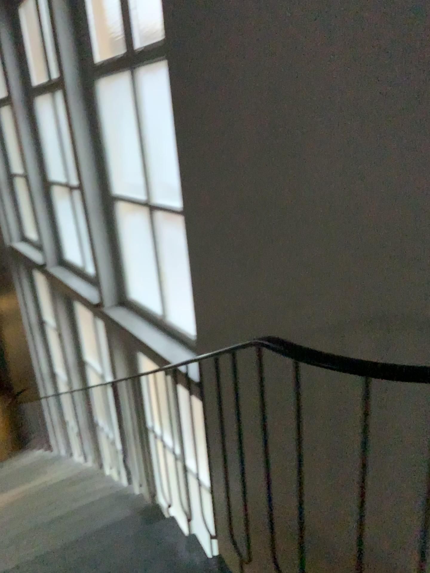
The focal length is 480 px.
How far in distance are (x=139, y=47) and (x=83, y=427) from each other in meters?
3.60

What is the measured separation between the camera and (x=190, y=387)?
2.60m

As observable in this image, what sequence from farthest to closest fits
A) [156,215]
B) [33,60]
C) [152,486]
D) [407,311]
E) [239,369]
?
1. [33,60]
2. [156,215]
3. [152,486]
4. [239,369]
5. [407,311]

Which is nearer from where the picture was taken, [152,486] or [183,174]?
[183,174]

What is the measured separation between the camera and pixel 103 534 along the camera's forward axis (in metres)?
2.61

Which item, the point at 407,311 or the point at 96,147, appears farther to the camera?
the point at 96,147

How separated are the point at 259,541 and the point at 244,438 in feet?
1.88

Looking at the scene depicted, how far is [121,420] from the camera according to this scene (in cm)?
358

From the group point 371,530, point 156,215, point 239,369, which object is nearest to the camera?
point 371,530

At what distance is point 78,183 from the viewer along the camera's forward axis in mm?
3760

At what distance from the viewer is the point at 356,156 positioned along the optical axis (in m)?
1.39

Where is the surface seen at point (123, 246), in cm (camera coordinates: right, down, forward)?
(-72, -27, 381)

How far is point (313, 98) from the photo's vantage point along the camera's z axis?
147 cm

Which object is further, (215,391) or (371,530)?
(215,391)

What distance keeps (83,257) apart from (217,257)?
2.14 m

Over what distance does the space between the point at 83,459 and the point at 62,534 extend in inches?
82.6

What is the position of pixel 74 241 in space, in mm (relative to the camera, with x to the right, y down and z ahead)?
(-1194, -328, 4098)

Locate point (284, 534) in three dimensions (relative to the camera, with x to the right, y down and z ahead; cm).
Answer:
(33, 120, 227)

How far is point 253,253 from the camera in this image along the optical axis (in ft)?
6.34

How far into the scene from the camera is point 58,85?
3.83 meters

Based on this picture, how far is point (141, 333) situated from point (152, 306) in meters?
0.21

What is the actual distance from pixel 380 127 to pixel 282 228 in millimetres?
538

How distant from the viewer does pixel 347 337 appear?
1.61 metres
